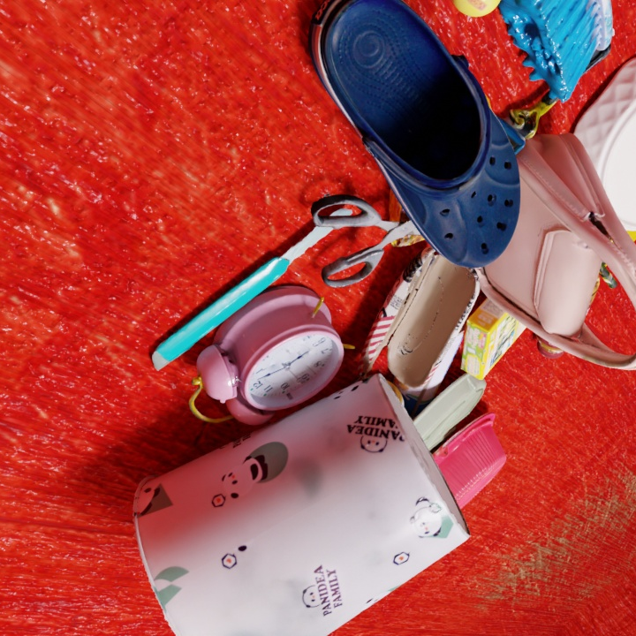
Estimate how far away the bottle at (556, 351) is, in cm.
101.3
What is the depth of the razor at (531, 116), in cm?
74.8
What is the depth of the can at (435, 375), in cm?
92.2
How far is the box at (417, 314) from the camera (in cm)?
83.2
